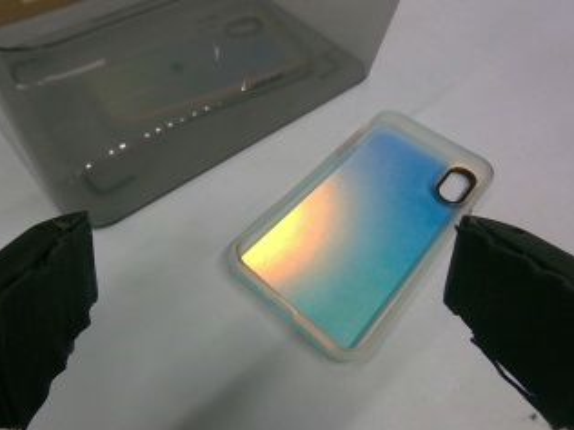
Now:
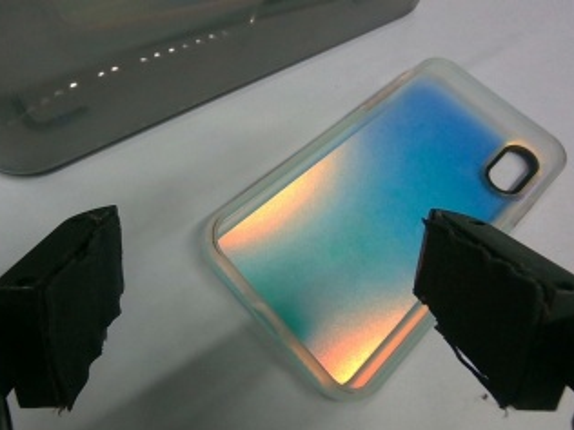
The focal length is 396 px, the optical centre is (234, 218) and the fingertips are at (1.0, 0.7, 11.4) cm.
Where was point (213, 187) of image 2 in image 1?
[233, 220]
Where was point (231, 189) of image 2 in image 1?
[247, 220]
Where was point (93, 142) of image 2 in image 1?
[142, 198]
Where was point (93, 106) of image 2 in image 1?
[137, 173]
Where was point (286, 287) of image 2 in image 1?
[296, 284]
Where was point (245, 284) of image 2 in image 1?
[265, 285]
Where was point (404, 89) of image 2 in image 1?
[366, 136]
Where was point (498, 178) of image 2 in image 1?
[446, 193]
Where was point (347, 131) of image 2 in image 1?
[328, 170]
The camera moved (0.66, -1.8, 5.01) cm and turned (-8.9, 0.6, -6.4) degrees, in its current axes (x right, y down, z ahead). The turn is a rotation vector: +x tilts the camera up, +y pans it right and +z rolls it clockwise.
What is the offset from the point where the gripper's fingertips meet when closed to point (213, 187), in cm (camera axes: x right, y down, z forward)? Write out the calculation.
Same point in image 1: (233, 220)
Lens distortion: small
With the camera's turn undone = (233, 220) rotated by (8.9, -0.6, 6.4) degrees = (232, 158)
Parallax in y = 158 - 187 = -29 px
Pixels from centre = 158 - 218 = -60 px
Depth = (focal length * move down - pixels from centre * move ahead) / parallax = (396 * (-1.8) - (-60) * 5.01) / (-29) = (-712.8 - (-300.6)) / (-29) = -412.2 / (-29) = 14.2 cm
Right of the camera = (x - centre x) * depth / focal length = (213 - 234) * 14.2 / 396 = -0.8 cm
Down from the camera = (y - centre y) * depth / focal length = (187 - 218) * 14.2 / 396 = -1.1 cm
Offset = (right, down, depth) - fingertips = (-0.8, -1.1, 14.2) - (1.0, 0.7, 11.4) = (-1.8, -1.8, 2.8) cm
Would the fingertips close on that exact spot? no
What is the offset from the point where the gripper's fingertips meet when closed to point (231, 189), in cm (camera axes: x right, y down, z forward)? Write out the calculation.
Same point in image 1: (247, 220)
Lens distortion: small
With the camera's turn undone = (247, 220) rotated by (8.9, -0.6, 6.4) degrees = (246, 159)
Parallax in y = 159 - 189 = -30 px
Pixels from centre = 159 - 218 = -59 px
Depth = (focal length * move down - pixels from centre * move ahead) / parallax = (396 * (-1.8) - (-59) * 5.01) / (-30) = (-712.8 - (-295.59)) / (-30) = -417.21 / (-30) = 13.9 cm
Right of the camera = (x - centre x) * depth / focal length = (231 - 234) * 13.9 / 396 = -0.1 cm
Down from the camera = (y - centre y) * depth / focal length = (189 - 218) * 13.9 / 396 = -1.0 cm
Offset = (right, down, depth) - fingertips = (-0.1, -1.0, 13.9) - (1.0, 0.7, 11.4) = (-1.1, -1.7, 2.5) cm
Would the fingertips close on that exact spot? no
